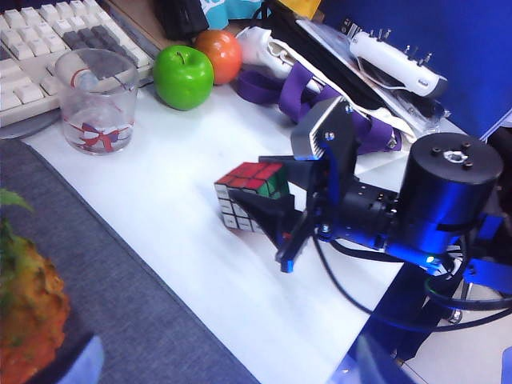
**Question:** For the cube seen at x=264, y=179 to reach the green apple seen at x=184, y=76, which vertical direction in the image does it need to move?
A: down B: up
**Answer:** B

**Question:** Is the green apple seen at x=184, y=76 located left or right of the gripper in the camera view?
A: right B: left
**Answer:** B

**Question:** Horizontally in the photo, is the path from the green apple seen at x=184, y=76 to the cube seen at x=264, y=179 to the right or to the left?
A: left B: right
**Answer:** B

